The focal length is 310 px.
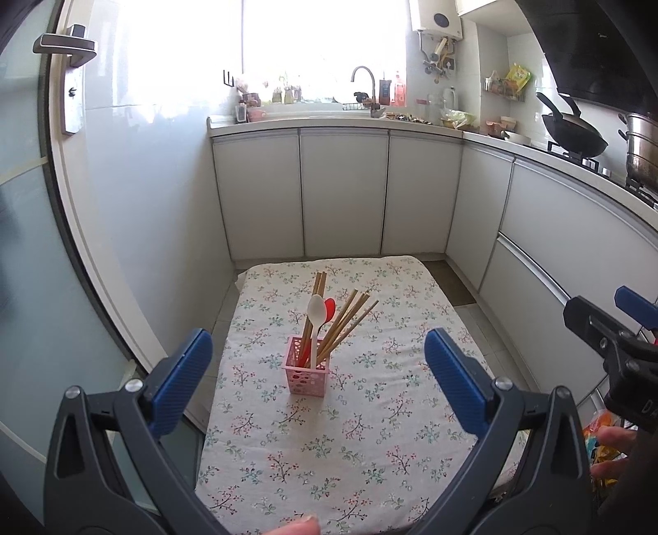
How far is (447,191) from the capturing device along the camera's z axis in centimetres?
111.1

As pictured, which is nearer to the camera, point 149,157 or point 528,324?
point 149,157

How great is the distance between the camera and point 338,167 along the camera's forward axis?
3.443ft

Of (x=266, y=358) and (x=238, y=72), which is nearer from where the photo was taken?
(x=266, y=358)

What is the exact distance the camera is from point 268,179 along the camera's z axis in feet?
3.495

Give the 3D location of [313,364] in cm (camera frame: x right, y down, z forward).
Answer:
(-0.7, 17.5, 39.5)

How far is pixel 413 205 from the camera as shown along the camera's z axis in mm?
1149

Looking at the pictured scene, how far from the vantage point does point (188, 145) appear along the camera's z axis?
756 millimetres

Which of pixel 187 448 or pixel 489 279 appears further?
pixel 489 279

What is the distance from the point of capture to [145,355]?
1.163ft

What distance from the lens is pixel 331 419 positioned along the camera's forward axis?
0.381 meters

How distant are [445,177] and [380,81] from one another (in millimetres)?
776

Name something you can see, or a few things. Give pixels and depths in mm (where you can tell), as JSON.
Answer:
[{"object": "floral-clothed table", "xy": [370, 432], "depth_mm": 355}, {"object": "pink perforated holder", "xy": [306, 373], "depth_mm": 383}, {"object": "wok", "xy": [574, 138]}, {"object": "white spoon", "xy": [316, 317], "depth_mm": 406}, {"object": "sink tap", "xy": [374, 89], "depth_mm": 1175}]

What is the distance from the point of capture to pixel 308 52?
1.233m

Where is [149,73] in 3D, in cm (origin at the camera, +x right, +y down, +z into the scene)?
(-45.9, -50.4, 42.9)

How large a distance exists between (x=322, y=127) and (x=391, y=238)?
63.5 centimetres

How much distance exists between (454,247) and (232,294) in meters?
1.154

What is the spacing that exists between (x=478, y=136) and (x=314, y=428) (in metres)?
1.173
